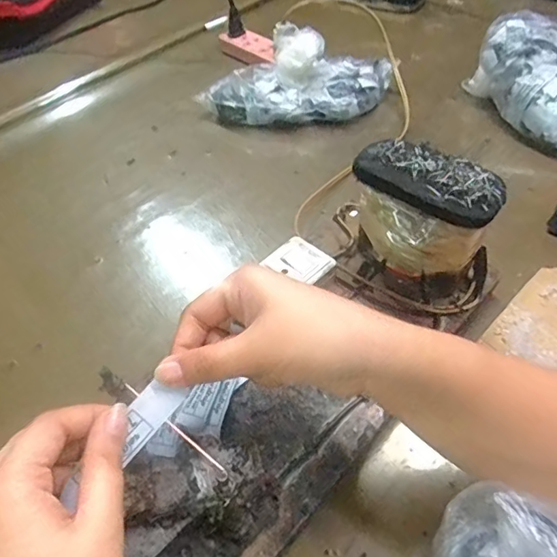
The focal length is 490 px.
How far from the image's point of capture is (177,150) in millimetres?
596

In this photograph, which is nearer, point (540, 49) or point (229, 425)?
point (229, 425)

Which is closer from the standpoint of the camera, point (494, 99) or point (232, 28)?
point (494, 99)

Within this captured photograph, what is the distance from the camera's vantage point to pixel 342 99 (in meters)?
0.583

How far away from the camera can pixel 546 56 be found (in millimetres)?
532

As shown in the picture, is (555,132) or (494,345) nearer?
(494,345)

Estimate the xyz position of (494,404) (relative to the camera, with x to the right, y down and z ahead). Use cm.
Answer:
(10.5, 6.1, 23.7)

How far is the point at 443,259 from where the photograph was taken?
1.131 ft

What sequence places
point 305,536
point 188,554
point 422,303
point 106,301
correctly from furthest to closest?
point 106,301, point 422,303, point 305,536, point 188,554

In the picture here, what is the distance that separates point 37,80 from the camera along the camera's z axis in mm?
745

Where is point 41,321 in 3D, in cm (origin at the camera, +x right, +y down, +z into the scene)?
(-21.1, 3.8, 43.5)

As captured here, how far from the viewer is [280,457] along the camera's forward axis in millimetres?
311

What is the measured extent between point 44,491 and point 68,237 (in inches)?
14.24

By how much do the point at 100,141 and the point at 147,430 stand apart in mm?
466

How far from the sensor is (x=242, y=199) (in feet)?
1.738

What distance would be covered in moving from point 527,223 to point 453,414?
30.2 cm

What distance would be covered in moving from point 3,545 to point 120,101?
0.601 m

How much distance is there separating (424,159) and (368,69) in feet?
1.104

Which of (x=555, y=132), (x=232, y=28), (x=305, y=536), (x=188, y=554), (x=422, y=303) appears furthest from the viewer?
(x=232, y=28)

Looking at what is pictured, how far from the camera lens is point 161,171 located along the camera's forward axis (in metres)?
0.569

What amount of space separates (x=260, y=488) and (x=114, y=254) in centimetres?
28.2

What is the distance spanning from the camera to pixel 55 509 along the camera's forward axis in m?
0.190

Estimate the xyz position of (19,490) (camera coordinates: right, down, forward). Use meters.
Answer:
(-0.099, 0.081, 0.187)
